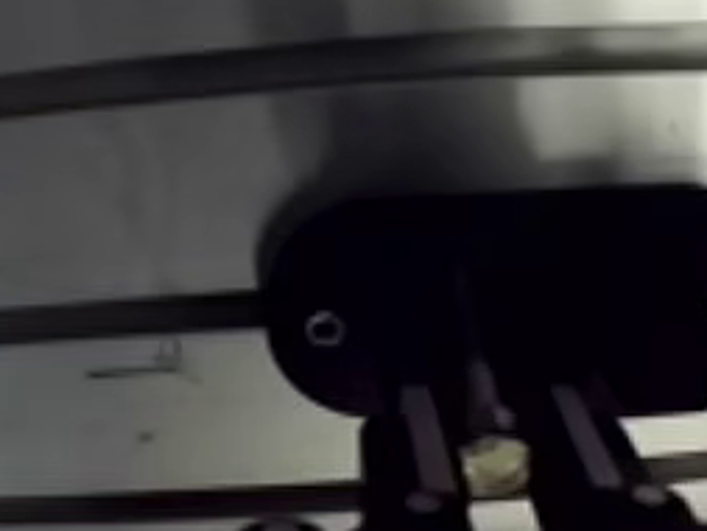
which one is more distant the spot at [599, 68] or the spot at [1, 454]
spot at [1, 454]
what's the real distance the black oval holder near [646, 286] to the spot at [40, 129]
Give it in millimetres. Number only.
121
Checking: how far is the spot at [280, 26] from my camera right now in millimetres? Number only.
191
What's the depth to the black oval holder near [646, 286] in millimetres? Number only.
204
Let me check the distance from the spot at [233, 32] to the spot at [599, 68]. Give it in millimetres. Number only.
69
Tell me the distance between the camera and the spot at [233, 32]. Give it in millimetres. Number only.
191
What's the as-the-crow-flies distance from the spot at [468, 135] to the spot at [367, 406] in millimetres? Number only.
57
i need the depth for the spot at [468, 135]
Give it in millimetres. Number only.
203
